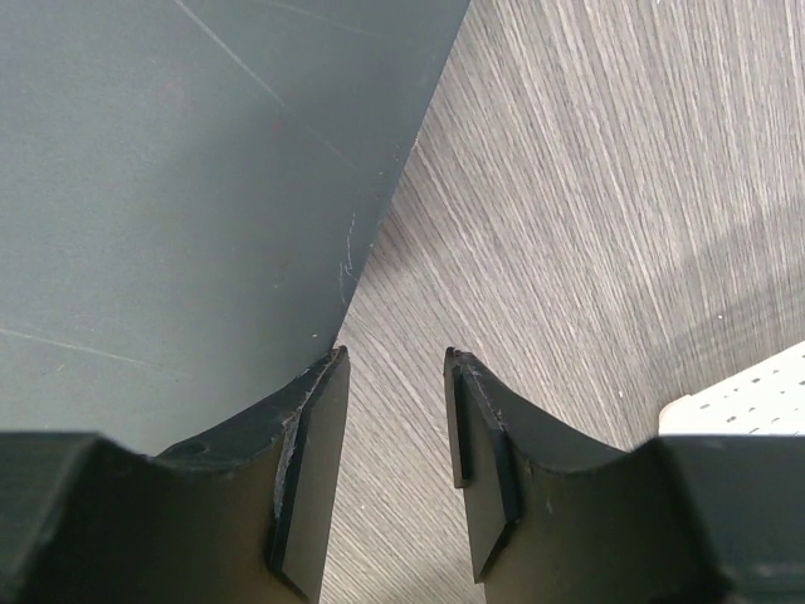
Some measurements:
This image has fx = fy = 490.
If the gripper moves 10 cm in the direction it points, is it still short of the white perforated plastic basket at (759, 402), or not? No.
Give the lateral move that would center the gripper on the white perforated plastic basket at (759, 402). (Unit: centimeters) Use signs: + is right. 20.5
